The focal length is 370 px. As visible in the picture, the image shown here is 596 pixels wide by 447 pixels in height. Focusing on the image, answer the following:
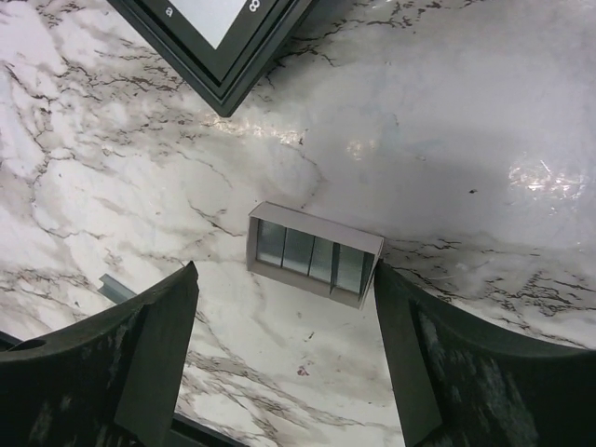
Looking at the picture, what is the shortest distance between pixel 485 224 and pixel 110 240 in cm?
19.5

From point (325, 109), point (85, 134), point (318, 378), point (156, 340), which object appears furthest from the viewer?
point (318, 378)

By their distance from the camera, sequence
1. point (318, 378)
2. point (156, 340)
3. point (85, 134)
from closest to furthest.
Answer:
point (156, 340) → point (85, 134) → point (318, 378)

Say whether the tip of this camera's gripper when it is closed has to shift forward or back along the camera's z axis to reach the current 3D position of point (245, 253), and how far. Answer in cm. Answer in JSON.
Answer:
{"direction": "forward", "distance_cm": 2.9}

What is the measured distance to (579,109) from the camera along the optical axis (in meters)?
0.104

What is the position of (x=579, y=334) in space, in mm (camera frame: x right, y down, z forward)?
(106, 42, 137)

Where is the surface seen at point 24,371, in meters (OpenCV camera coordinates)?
(-0.043, 0.023, 0.056)

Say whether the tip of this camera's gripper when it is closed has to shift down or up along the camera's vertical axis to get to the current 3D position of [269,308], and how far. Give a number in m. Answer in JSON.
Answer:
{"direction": "down", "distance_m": 0.024}

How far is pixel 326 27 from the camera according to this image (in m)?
0.117

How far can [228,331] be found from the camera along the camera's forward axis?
21.3 centimetres

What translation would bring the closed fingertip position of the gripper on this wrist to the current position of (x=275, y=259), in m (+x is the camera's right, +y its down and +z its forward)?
(-0.006, -0.004, 0.018)

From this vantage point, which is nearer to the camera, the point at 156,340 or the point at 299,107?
the point at 156,340

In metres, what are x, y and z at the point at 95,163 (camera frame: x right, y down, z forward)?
(-0.105, -0.032, 0.185)

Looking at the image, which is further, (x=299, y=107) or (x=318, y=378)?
(x=318, y=378)

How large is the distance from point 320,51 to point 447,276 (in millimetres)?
97

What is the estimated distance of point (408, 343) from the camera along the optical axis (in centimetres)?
10.3

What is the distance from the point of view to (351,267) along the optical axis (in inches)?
6.05

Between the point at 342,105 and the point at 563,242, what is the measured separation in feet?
0.293

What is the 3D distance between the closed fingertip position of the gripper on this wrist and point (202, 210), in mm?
55

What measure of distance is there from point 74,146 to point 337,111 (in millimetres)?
140

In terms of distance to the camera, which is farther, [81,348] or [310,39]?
[310,39]

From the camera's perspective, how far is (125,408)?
8.7 cm

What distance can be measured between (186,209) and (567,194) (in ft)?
0.505

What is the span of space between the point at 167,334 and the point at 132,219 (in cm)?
10.2

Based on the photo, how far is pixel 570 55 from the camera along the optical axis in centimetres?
9.9

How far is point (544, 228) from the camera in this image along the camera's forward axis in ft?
0.405

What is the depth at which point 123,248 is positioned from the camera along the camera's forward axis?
211 mm
